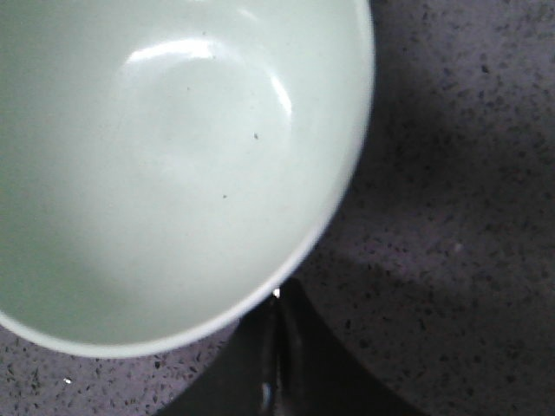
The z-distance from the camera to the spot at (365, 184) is 15 cm.
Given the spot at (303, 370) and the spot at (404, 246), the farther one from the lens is the spot at (404, 246).
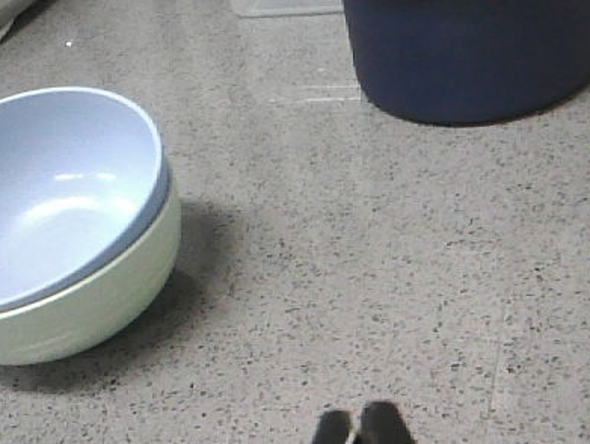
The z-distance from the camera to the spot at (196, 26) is 65 cm.
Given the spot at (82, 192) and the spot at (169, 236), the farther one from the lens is the spot at (82, 192).
